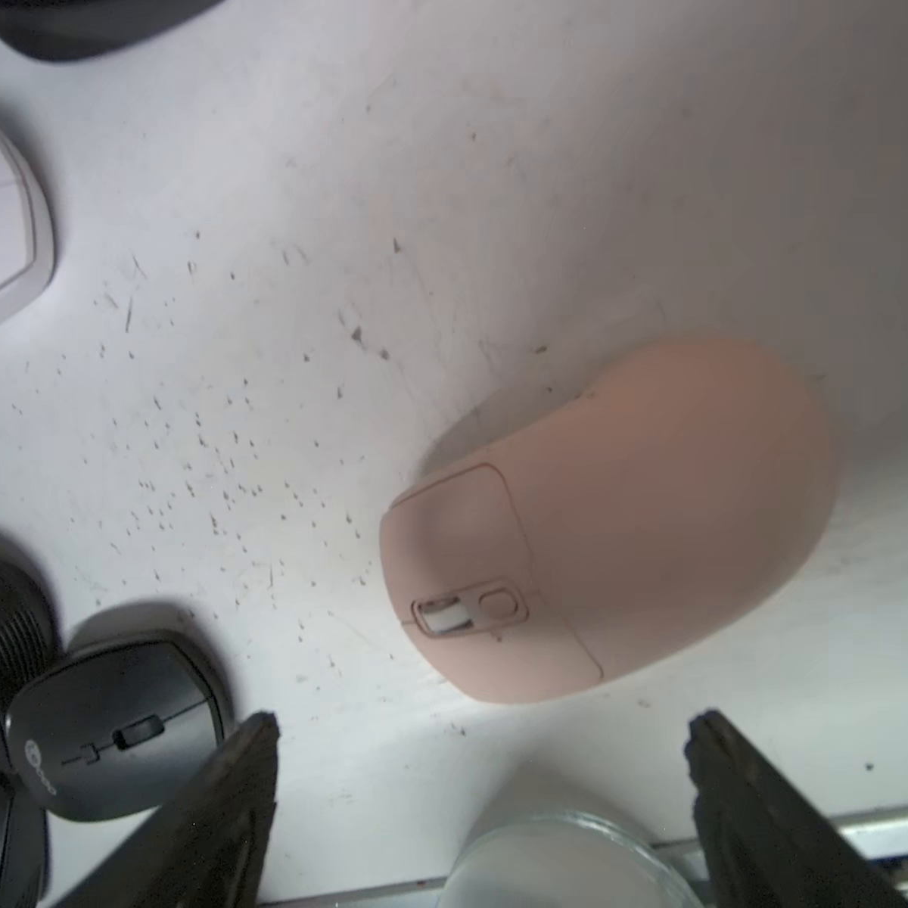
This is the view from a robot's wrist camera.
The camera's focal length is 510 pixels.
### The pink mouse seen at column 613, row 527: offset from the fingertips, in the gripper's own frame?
1.0 inches right / 1.2 inches up / 0.9 inches forward.

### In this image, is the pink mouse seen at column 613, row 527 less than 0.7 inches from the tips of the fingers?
Nope.

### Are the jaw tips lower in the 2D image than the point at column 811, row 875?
Nope.

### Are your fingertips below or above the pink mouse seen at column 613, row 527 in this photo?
Below.

